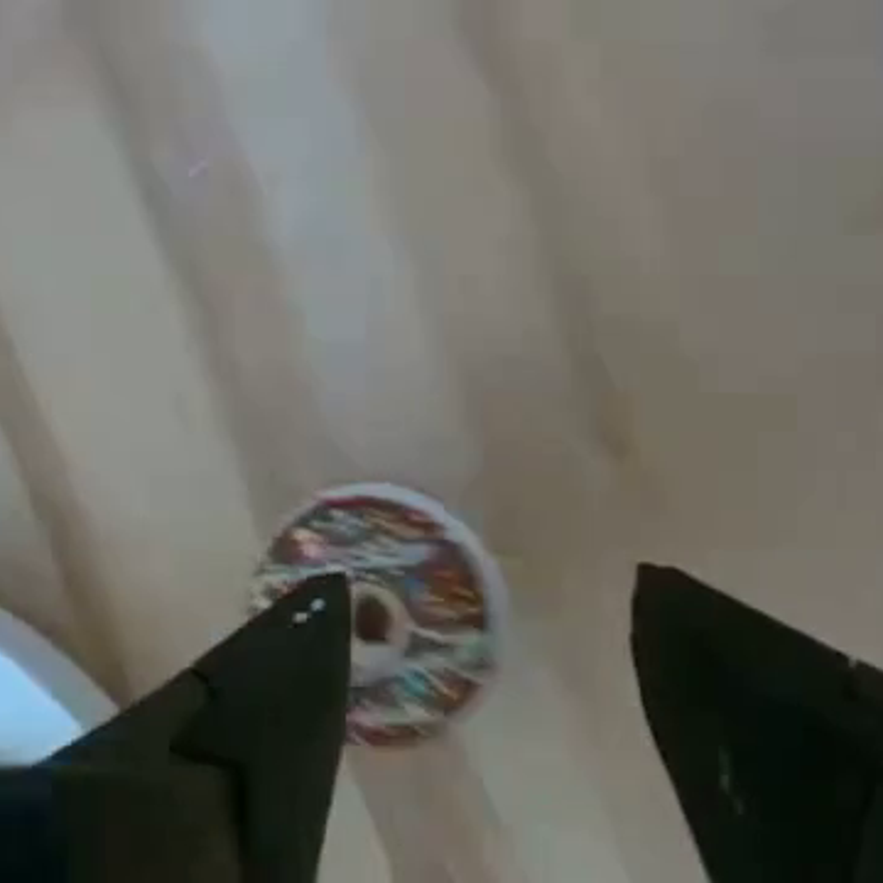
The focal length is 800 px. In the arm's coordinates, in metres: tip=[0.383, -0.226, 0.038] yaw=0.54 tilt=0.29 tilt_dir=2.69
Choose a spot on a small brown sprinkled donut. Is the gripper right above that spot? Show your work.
Small brown sprinkled donut: at (378, 611)
Going straight down, the gripper lands at: (501, 525)
Gap right in the picture ≈ -0.021 m
Gap up in the picture ≈ -0.014 m
Picture right, in the arm's axes = (cos(yaw), sin(yaw)) = (cos(0.54), sin(0.54)) = (0.858, 0.514)
Picture up, in the arm's axes = (-sin(yaw), cos(yaw)) = (-0.514, 0.858)
Move = gap right × picture right + gap up × picture up = -0.021 × (0.858, 0.514) + (-0.014) × (-0.514, 0.858) = (-0.011, -0.023) m
New position = tip + move = (0.383, -0.226) + (-0.011, -0.023) = (0.372, -0.249) m
Distance to move = √((-0.011)² + (-0.023)²) = 0.025 m
Lined up (within 0.02 m)? 0.025 ≥ 0.02, so no
